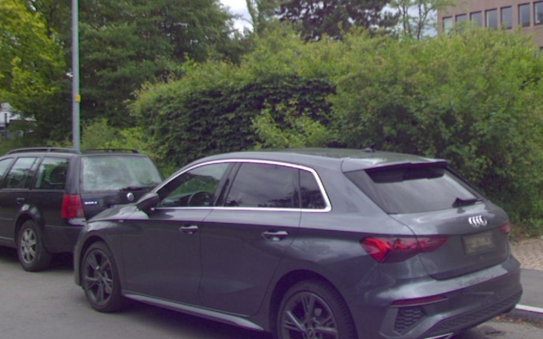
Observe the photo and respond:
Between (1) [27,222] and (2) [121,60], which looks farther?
(2) [121,60]

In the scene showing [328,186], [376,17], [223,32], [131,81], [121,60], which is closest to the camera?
[328,186]

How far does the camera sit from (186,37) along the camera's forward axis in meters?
21.8

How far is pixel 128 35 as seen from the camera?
63.8ft

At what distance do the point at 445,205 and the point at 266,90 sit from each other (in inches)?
288

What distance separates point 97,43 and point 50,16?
220 inches

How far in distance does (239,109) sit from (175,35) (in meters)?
12.0

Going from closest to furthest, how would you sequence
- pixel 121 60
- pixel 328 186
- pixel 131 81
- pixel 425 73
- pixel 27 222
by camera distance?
1. pixel 328 186
2. pixel 27 222
3. pixel 425 73
4. pixel 121 60
5. pixel 131 81

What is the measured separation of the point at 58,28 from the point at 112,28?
252 inches

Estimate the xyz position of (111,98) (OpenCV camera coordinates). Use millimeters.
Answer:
(-5113, -2248, 20298)

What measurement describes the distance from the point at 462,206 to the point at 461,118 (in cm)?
497

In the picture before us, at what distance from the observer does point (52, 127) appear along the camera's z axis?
2151cm

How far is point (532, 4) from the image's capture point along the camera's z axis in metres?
48.2

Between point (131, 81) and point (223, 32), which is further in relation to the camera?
point (223, 32)

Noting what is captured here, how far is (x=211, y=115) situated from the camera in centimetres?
1186

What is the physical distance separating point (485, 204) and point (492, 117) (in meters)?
4.49

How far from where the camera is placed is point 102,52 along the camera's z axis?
2262cm

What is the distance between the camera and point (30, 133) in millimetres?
24471

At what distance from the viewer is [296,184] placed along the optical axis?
13.8 feet

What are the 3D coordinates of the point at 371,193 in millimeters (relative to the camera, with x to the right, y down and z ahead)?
(623, 141, 3813)

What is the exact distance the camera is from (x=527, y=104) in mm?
8482

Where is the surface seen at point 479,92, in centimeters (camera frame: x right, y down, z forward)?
(280, -101, 815)
